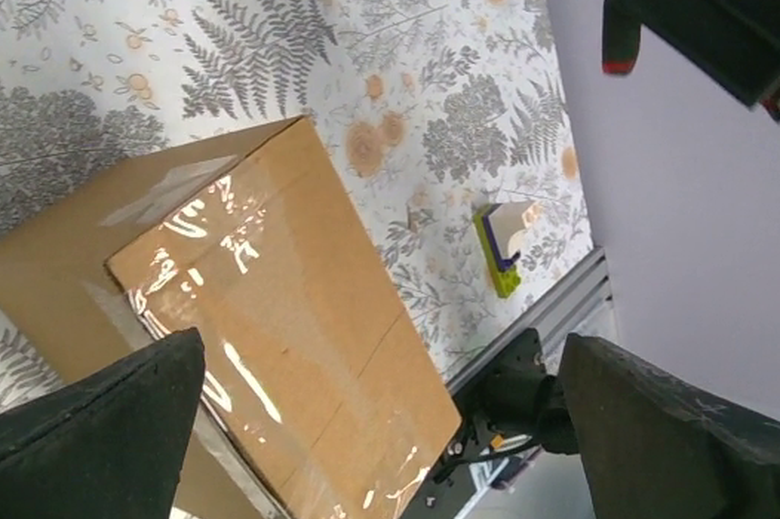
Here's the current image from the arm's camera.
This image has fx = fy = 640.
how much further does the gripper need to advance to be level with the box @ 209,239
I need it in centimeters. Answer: 8.2 cm
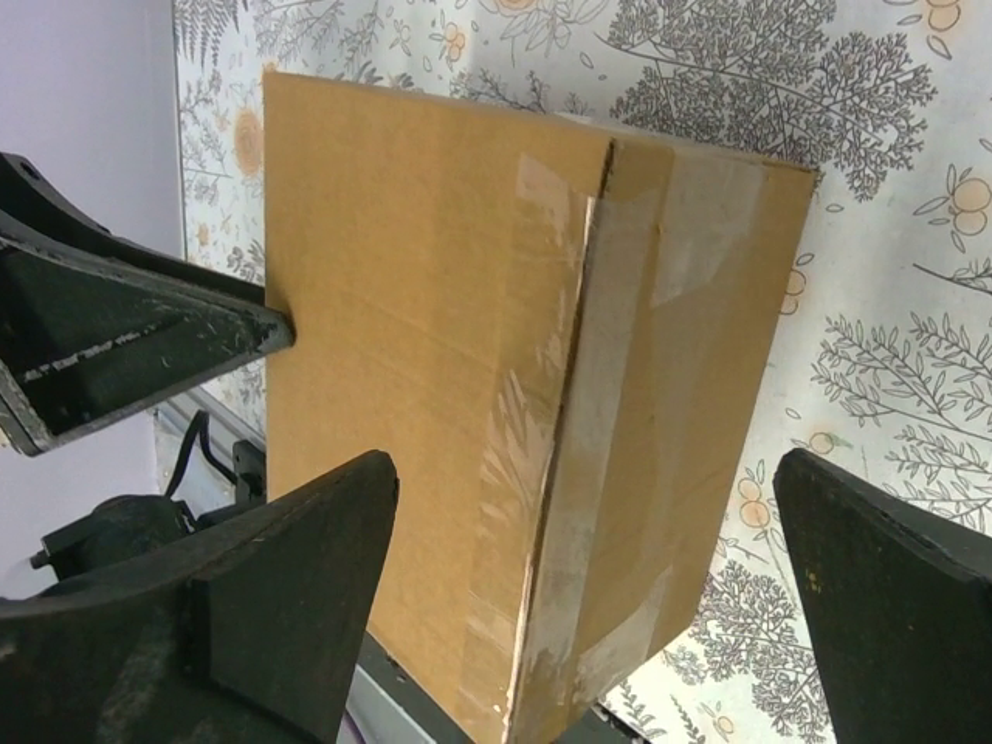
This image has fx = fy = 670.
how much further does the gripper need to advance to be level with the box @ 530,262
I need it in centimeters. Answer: 4.3 cm
